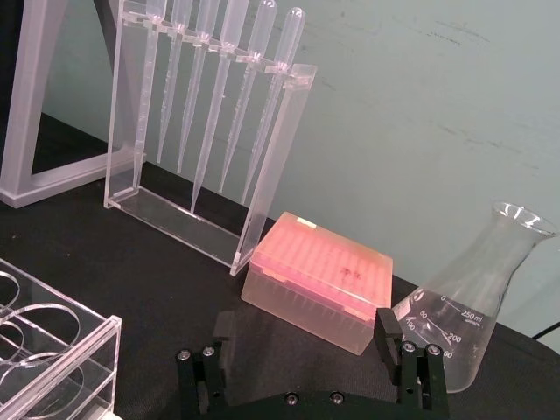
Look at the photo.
Of the two, the surface at [55, 59] and the surface at [442, 73], the farther is the surface at [55, 59].
Seen from the camera, the surface at [481, 243] lies at a depth of 24.9 cm.
The surface at [271, 361] sits 25.4 cm from the camera.
